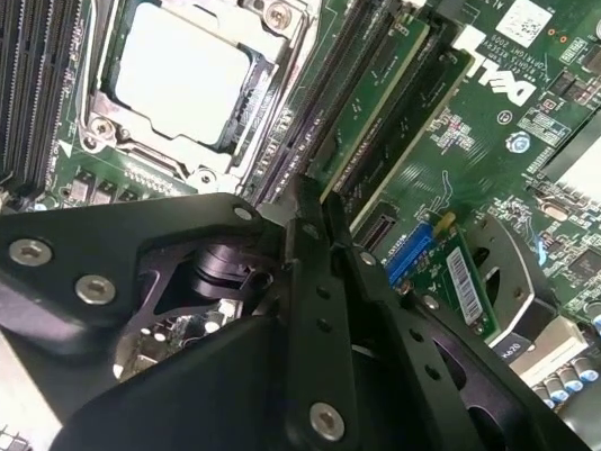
Input: Can you tell how far pixel (503, 194) is from the camera in cm? Round it.
Output: 18 centimetres.
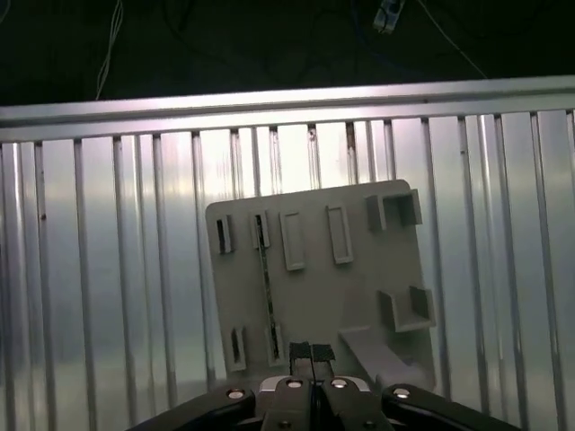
Input: Can you tell how far pixel (96, 136) is from the camera in cm? Round it.
Output: 36 centimetres.
